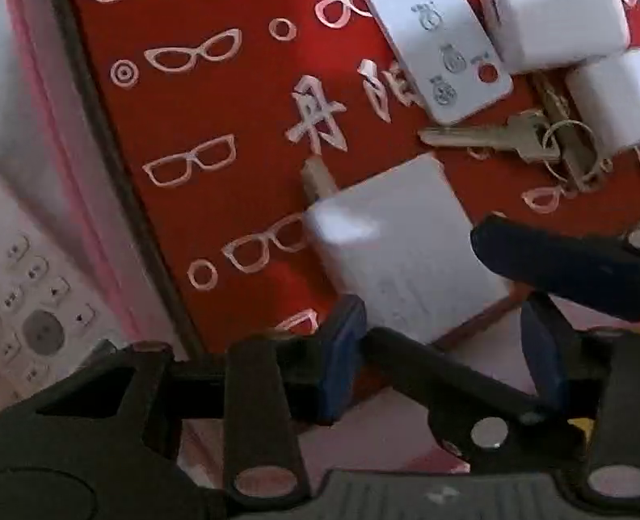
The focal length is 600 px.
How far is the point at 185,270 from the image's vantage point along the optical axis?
0.651 feet

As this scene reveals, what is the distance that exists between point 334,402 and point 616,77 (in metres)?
0.199

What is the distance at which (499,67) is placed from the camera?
226mm

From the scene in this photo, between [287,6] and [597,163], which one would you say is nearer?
[287,6]

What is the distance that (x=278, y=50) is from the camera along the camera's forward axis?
0.208m

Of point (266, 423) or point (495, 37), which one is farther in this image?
point (495, 37)

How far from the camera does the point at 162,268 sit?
0.197 m

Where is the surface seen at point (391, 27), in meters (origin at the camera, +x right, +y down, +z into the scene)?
(0.026, -0.088, 0.216)

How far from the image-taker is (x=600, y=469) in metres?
0.061

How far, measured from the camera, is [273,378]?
9.2cm

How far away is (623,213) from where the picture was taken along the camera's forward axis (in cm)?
24.6

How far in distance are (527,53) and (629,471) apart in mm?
196

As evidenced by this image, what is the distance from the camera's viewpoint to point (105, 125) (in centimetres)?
19.1

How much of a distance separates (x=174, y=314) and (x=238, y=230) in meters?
0.036

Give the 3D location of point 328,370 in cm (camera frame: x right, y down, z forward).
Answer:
(0.1, 2.0, 10.8)

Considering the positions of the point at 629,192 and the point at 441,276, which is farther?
the point at 629,192

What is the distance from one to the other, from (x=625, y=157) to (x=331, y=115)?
13.5cm

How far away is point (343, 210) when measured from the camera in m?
0.195

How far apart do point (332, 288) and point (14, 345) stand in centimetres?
12.4

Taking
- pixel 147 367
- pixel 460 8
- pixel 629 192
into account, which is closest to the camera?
pixel 147 367

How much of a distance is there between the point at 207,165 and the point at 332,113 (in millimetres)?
49

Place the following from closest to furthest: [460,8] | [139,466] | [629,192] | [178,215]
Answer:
[139,466], [178,215], [460,8], [629,192]

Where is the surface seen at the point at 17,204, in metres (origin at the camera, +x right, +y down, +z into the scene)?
(-0.117, -0.016, 0.210)
